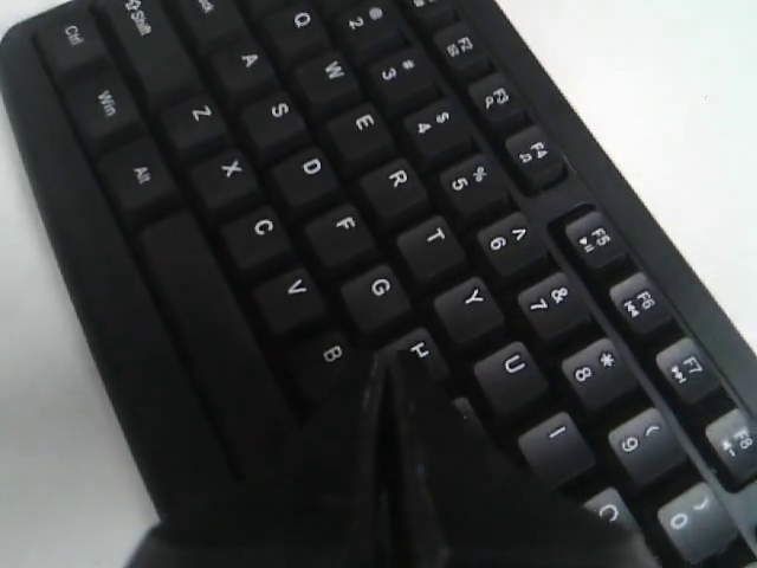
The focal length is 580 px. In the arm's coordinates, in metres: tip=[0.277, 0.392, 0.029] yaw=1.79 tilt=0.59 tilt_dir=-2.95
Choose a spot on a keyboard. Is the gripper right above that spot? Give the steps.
Keyboard: at (282, 186)
Spot straight below the gripper: (381, 422)
Error right in the image ≈ -0.027 m
Error up in the image ≈ 0.059 m
Image right, in the arm's axes = (cos(yaw), sin(yaw)) = (cos(1.79), sin(1.79)) = (-0.217, 0.976)
Image up, in the arm's axes = (-sin(yaw), cos(yaw)) = (-0.976, -0.217)
Move = error right × image right + error up × image up = -0.027 × (-0.217, 0.976) + 0.059 × (-0.976, -0.217) = (-0.052, -0.039) m
Goal = tip + move = (0.277, 0.392) + (-0.052, -0.039) = (0.225, 0.353) m
Distance to move = √((-0.052)² + (-0.039)²) = 0.065 m
Lined up (within 0.02 m)? 0.065 ≥ 0.02, so no
